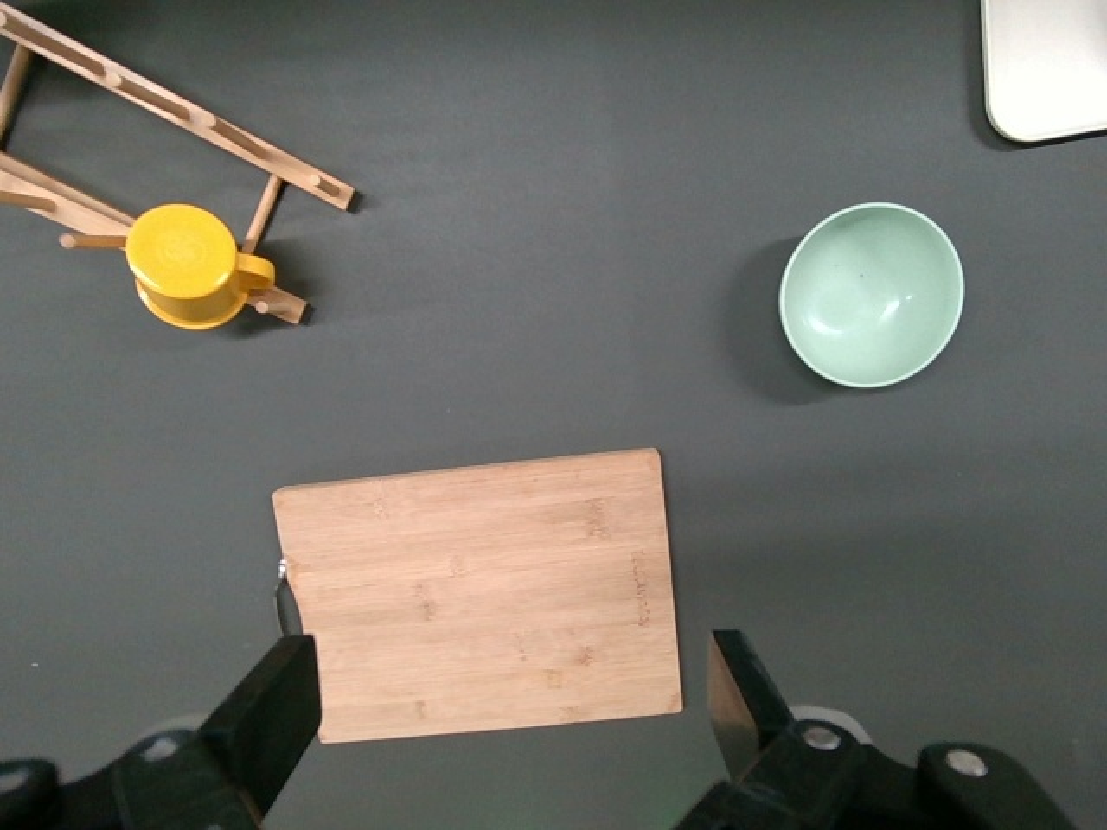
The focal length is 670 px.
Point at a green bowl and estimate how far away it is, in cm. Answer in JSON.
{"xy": [874, 280], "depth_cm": 53.3}
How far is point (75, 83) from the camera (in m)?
0.53
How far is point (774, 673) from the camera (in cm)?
59.5
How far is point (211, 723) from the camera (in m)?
0.12
